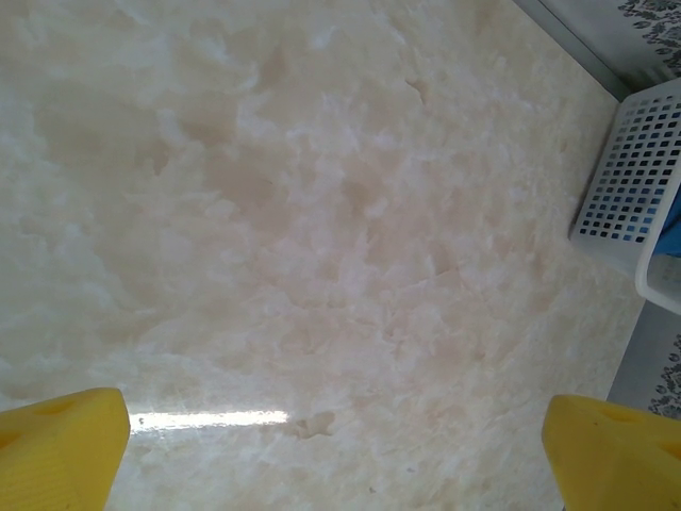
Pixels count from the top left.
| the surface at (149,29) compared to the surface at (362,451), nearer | surface at (149,29) |
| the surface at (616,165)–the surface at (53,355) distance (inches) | 22.6 |
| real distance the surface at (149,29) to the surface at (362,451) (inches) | 15.8 |
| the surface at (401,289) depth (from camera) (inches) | 15.6 |
